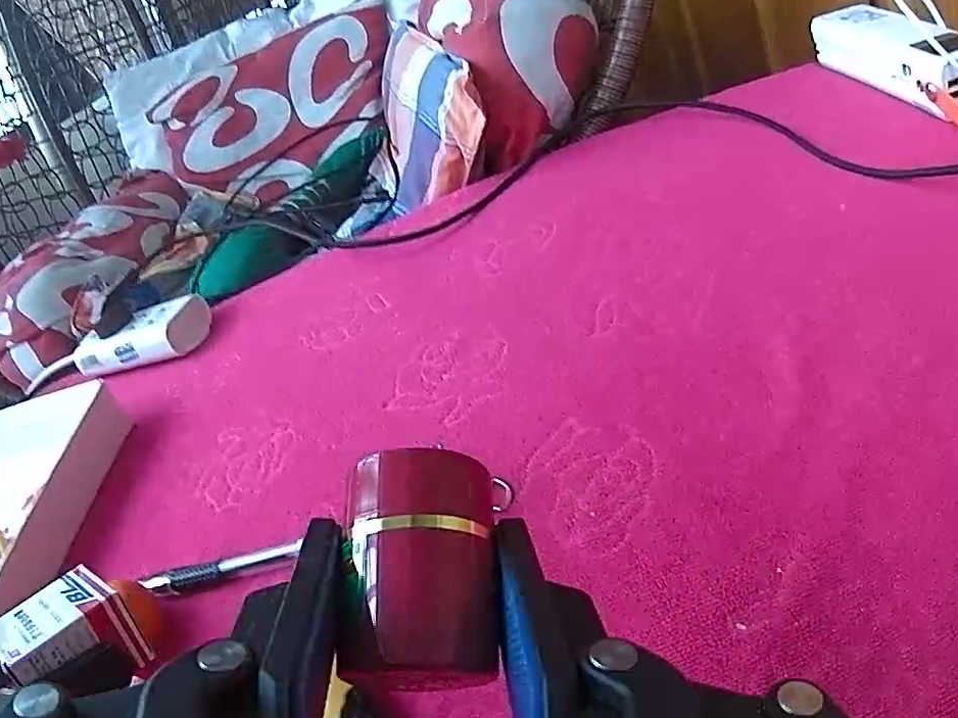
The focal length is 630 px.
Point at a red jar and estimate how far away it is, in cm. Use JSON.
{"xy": [419, 619], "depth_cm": 9.5}
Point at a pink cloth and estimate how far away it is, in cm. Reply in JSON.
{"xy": [907, 448], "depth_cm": 16.1}
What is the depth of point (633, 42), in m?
0.403
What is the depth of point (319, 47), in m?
0.788
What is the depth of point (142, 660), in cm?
18.1
